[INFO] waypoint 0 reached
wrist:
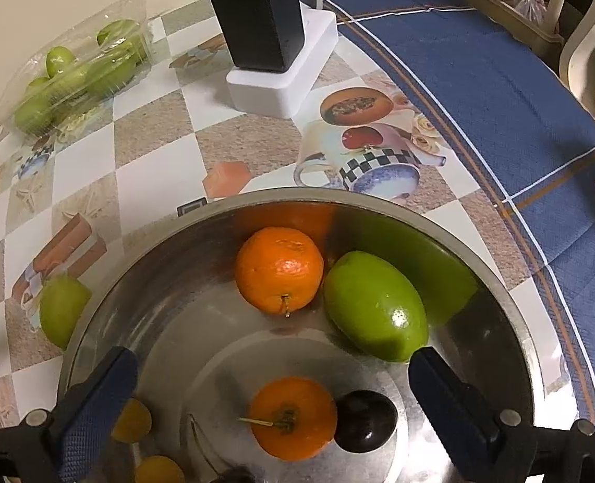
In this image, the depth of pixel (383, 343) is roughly 4.8 inches.
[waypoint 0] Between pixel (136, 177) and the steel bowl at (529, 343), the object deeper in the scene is pixel (136, 177).
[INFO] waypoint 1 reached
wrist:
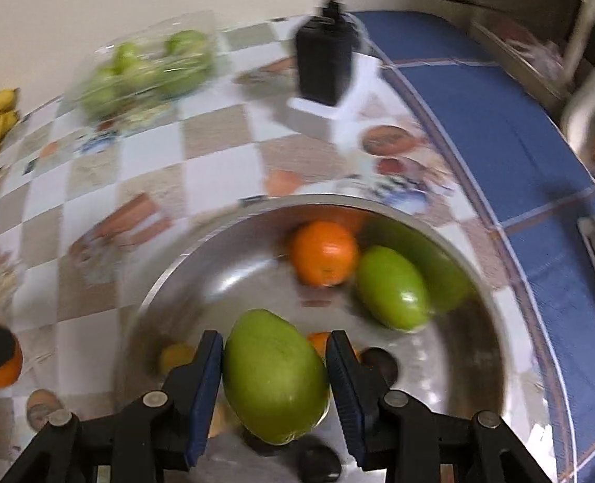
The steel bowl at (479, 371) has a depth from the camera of 6.3 inches.
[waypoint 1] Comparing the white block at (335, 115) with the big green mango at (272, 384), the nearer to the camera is the big green mango.
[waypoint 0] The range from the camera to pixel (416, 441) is 4.9 inches.
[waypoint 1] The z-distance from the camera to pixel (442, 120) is 10.9 inches.
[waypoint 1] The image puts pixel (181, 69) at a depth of 10.9 inches.
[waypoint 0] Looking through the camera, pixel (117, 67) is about 8.7 inches away.
